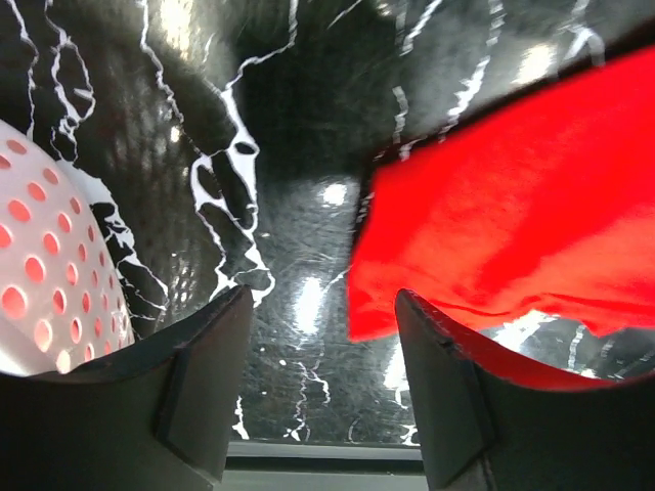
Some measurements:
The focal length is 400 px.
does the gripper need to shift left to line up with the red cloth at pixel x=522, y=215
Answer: No
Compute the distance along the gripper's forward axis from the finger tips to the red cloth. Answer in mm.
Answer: 30
